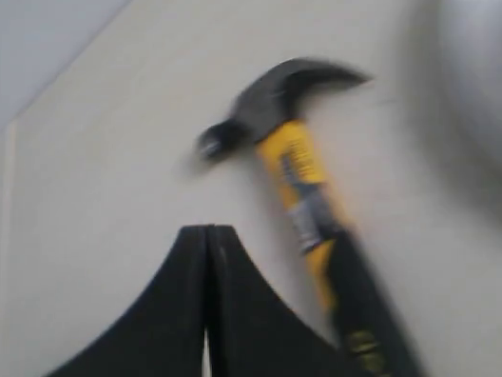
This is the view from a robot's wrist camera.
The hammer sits 16 cm from the gripper's fingertips.
